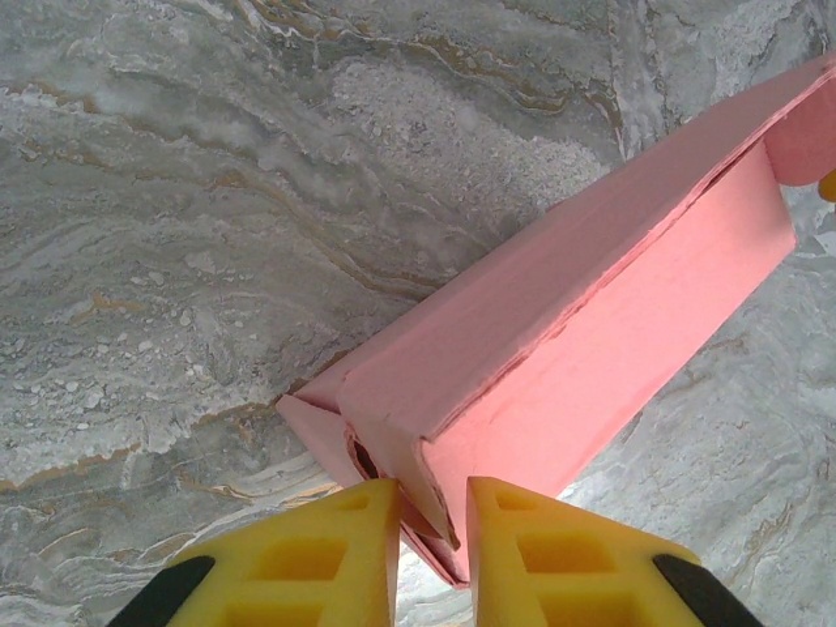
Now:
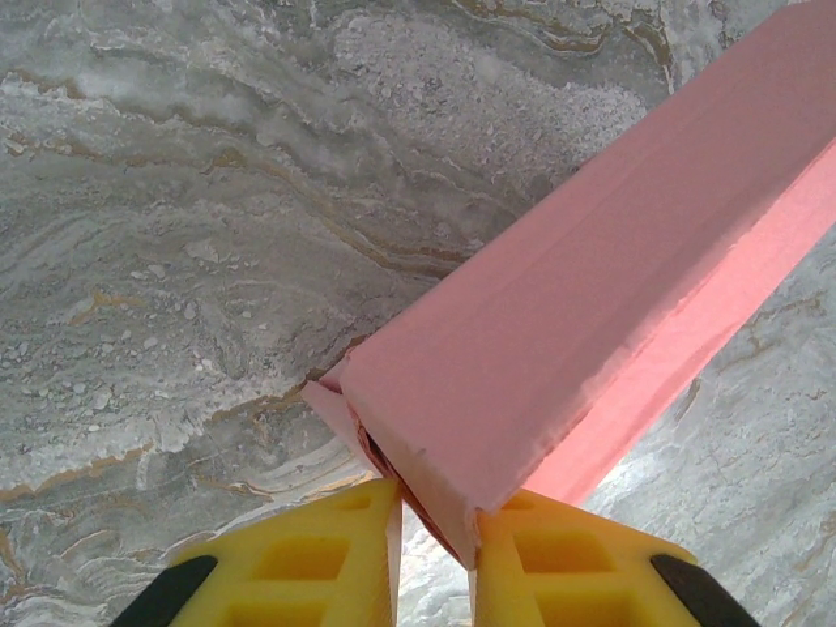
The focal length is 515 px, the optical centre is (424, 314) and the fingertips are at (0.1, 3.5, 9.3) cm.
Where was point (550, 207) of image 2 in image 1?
[522, 237]
